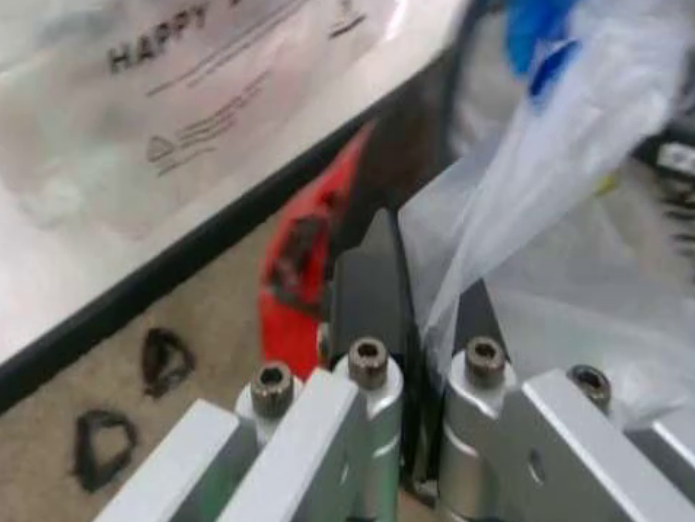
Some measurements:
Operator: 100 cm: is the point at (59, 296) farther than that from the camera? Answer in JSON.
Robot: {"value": false}
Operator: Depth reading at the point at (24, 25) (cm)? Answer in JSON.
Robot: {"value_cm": 27.2}
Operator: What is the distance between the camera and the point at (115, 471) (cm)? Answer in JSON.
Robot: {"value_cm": 48.9}
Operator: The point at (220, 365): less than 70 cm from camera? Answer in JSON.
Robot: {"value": true}
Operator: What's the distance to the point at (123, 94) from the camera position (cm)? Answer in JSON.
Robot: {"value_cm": 31.7}
